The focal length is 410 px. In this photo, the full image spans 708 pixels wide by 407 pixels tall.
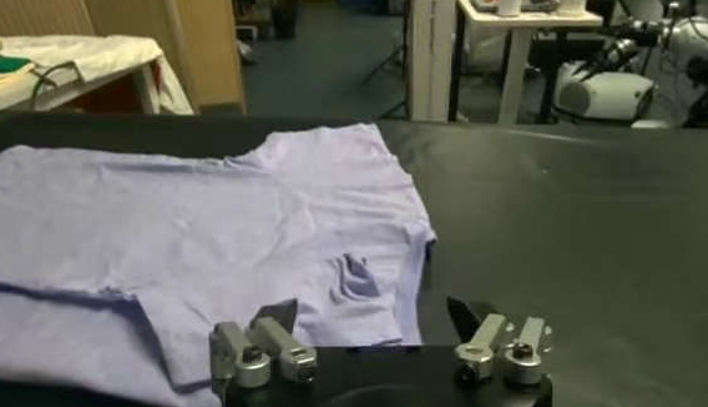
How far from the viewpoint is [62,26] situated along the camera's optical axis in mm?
2103

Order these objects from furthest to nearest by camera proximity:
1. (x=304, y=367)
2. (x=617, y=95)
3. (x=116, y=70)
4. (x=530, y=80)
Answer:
(x=530, y=80) → (x=617, y=95) → (x=116, y=70) → (x=304, y=367)

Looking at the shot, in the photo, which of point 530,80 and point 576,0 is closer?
point 576,0

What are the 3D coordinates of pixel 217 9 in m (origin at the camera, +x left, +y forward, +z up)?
(0.793, 2.393, 1.126)

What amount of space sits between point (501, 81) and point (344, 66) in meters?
1.345

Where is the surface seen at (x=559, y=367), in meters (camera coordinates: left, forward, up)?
(-0.131, 0.258, -0.104)

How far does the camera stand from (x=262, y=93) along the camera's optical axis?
3.168 metres

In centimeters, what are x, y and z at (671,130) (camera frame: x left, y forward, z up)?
(-42.0, 53.9, 9.6)

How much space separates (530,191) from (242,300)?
307 mm

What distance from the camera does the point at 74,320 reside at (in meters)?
0.301

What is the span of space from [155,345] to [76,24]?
2473 mm

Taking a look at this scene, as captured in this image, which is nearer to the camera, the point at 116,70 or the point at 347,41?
the point at 116,70

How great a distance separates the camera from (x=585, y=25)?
1153 mm

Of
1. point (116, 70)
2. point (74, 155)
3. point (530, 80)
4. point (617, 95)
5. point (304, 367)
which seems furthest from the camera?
point (530, 80)

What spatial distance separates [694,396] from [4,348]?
1.465 feet

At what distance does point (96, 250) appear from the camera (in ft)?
1.221

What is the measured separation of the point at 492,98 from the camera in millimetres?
2932

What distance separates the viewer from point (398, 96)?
3.013 m

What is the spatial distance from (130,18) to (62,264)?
85.70 inches

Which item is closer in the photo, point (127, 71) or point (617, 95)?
point (127, 71)

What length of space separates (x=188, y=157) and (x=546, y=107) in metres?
2.096

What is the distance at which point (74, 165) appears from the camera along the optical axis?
0.513 metres

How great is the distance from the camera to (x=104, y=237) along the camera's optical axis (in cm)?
38.6
